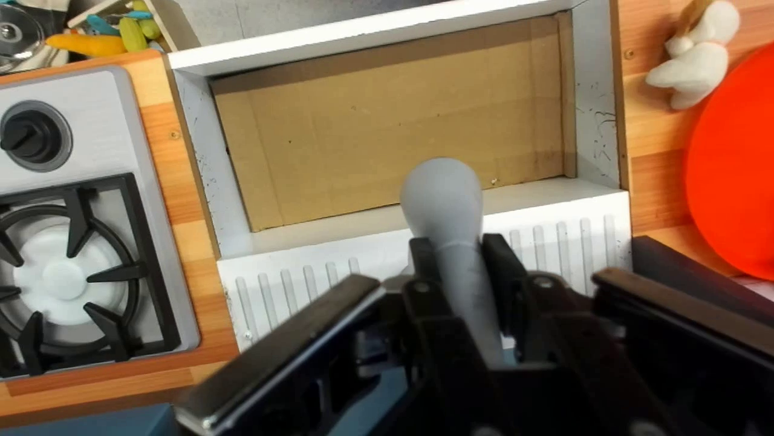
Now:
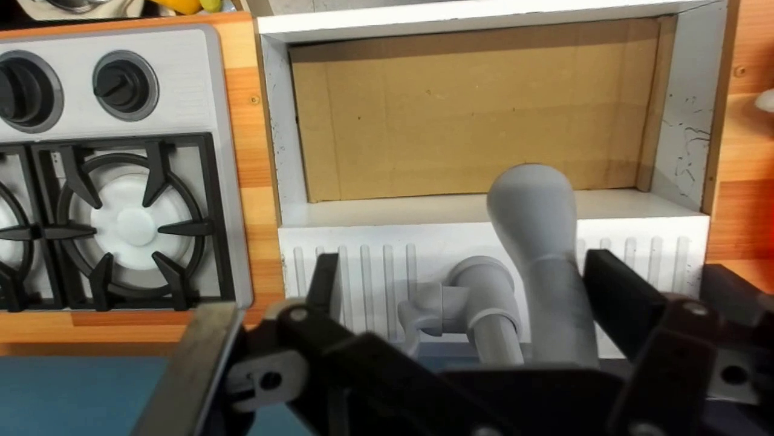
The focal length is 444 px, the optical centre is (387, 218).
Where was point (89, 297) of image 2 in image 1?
[21, 362]
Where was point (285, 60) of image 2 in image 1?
[206, 93]
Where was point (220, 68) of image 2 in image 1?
[134, 107]
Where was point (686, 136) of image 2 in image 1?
[596, 120]
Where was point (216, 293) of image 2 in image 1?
[159, 337]
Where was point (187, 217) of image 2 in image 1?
[117, 262]
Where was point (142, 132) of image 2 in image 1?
[58, 181]
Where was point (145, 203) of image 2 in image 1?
[69, 254]
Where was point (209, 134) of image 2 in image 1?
[130, 175]
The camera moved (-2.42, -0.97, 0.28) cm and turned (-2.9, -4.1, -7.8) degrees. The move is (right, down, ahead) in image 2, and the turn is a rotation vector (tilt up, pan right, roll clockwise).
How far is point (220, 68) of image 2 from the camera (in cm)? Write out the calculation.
Match in image 1: (134, 107)
Lens distortion: small
With the camera's turn undone = (134, 107) rotated by (2.9, 4.1, 7.8) degrees = (189, 57)
Parallax in x = 189 - 220 = -31 px
Pixels from centre = 189 - 387 = -198 px
Depth = (focal length · move right - pixels from centre · move ahead) / parallax = (444 · (-2.42) - (-198) · 0.28) / (-31) = (-1074.48 - (-55.44)) / (-31) = -1019.04 / (-31) = 32.9 cm
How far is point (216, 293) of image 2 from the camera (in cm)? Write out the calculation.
Match in image 1: (159, 337)
Lens distortion: small
With the camera's turn undone = (159, 337) rotated by (2.9, 4.1, 7.8) degrees = (188, 281)
Parallax in x = 188 - 216 = -28 px
Pixels from centre = 188 - 387 = -199 px
Depth = (focal length · move right - pixels from centre · move ahead) / parallax = (444 · (-2.42) - (-199) · 0.28) / (-28) = (-1074.48 - (-55.72)) / (-28) = -1018.76 / (-28) = 36.4 cm
